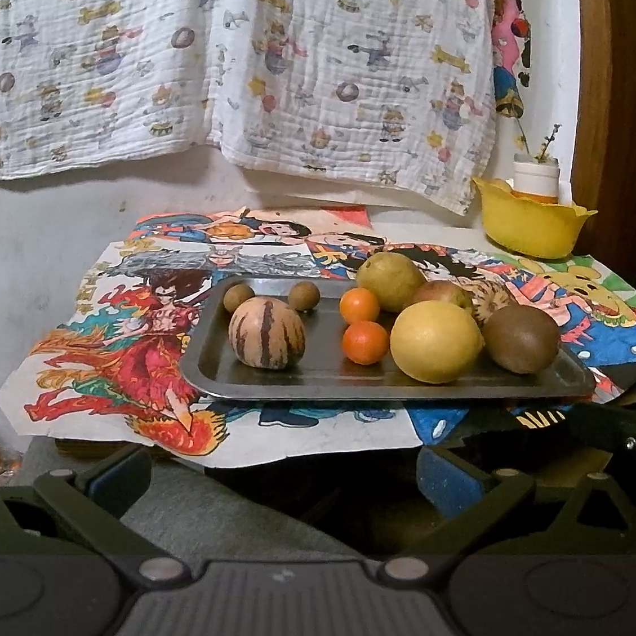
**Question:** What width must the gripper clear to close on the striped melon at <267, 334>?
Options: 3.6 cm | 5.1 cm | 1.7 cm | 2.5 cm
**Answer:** 5.1 cm

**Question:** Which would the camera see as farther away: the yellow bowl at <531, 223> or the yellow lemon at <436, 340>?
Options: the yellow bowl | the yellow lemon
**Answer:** the yellow bowl

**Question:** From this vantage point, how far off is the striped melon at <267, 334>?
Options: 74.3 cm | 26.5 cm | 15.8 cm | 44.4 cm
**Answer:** 26.5 cm

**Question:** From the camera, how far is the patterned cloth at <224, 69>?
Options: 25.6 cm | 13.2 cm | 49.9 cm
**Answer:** 49.9 cm

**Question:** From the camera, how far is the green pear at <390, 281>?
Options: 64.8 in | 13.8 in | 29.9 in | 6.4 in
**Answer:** 13.8 in

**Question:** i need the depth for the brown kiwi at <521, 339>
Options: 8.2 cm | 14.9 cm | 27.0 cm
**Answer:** 27.0 cm

